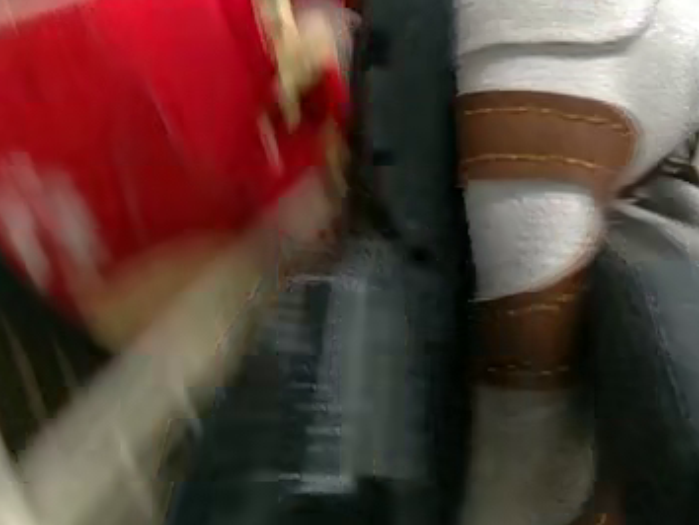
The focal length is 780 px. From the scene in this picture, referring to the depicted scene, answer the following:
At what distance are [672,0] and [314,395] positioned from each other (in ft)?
0.21

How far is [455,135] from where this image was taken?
0.284 feet

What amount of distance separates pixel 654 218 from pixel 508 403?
0.04 m

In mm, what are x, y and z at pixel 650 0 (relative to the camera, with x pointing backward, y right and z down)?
(-87, 35, -31)

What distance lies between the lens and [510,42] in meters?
0.08

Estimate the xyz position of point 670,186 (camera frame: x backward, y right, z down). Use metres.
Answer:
(-0.112, 0.048, -0.011)

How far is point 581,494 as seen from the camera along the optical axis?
0.286 feet

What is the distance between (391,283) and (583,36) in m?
0.04

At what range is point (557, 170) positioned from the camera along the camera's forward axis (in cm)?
8.2

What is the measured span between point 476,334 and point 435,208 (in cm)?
1.5

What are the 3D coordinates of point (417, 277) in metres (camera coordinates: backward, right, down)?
(-0.083, 0.007, 0.001)

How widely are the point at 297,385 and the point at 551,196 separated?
3.5cm

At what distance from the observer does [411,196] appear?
0.283 feet

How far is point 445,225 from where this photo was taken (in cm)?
8.6

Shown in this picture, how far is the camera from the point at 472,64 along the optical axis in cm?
8.5

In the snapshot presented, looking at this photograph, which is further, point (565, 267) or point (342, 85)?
point (342, 85)

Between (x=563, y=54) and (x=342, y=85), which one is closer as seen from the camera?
(x=563, y=54)

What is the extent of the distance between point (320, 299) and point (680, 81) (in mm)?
50

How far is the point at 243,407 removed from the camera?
6.5 centimetres

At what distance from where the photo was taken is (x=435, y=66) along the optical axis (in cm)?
8.6
